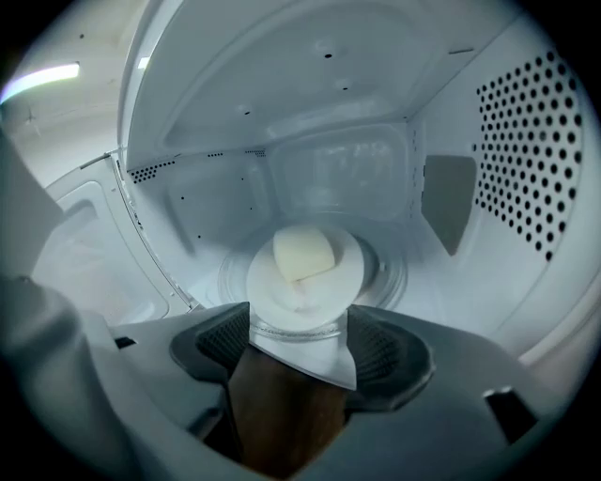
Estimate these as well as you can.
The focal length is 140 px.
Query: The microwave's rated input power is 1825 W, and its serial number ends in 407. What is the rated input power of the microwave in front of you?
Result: The microwave's rated input power is 1825 W.
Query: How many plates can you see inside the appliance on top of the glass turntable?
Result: There is one plate on the turntable.
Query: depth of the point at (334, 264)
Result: 5.6 inches
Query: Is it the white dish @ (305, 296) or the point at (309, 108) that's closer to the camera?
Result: the white dish @ (305, 296)
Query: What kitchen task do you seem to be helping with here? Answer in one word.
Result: Heating
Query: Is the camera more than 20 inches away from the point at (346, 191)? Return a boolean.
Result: false
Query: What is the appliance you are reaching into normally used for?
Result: Heating or cooking food
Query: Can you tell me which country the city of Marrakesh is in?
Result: Morocco
